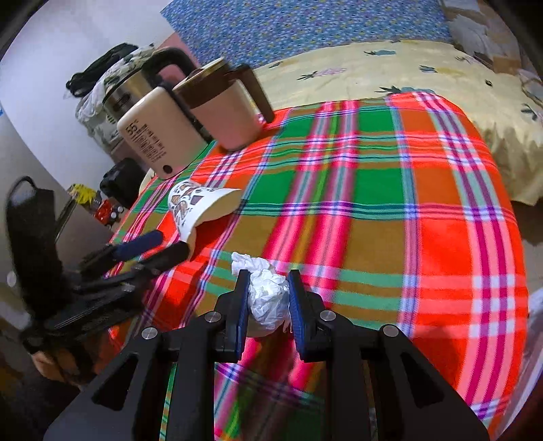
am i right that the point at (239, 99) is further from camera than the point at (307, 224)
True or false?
true
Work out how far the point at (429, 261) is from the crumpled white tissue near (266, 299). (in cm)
10.8
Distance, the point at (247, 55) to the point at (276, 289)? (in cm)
147.0
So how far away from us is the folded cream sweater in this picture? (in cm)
not in the image
